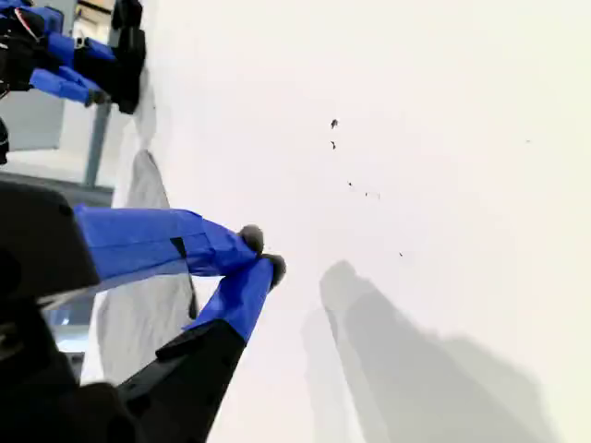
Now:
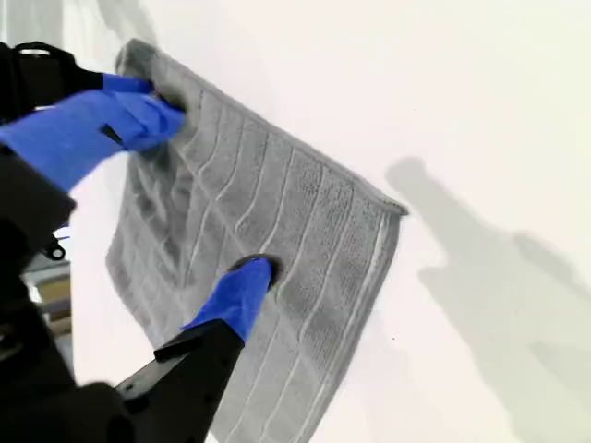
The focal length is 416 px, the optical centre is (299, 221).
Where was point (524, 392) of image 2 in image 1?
out of view
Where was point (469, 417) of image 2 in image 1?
out of view
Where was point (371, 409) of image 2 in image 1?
out of view
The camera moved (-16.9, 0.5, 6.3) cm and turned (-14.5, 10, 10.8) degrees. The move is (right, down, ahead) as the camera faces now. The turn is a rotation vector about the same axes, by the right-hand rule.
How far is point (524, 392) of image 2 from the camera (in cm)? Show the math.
Same point in image 1: out of view, so can't triangulate
Estimated depth: about 17.8 cm
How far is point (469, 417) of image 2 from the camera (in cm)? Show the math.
Same point in image 1: out of view, so can't triangulate
Estimated depth: about 20.0 cm
